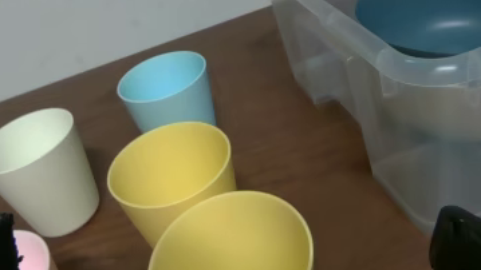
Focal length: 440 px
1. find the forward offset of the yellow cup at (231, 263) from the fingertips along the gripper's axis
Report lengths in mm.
102 mm ahead.
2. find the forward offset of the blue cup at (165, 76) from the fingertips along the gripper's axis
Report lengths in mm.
271 mm ahead.
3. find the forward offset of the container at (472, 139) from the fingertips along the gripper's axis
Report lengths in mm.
122 mm ahead.
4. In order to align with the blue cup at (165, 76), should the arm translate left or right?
It's left for the blue cup at (165, 76).
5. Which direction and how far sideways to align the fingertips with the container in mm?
Just about 138 mm to the right.
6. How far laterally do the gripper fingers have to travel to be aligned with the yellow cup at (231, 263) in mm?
About 10 mm to the right.
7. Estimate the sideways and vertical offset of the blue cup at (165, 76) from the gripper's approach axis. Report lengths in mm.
Move the gripper 43 mm to the left and 94 mm down.
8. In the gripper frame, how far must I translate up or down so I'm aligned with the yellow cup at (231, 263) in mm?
Looks like 129 mm down.
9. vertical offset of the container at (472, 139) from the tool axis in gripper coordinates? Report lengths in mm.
It's 59 mm down in the gripper's frame.
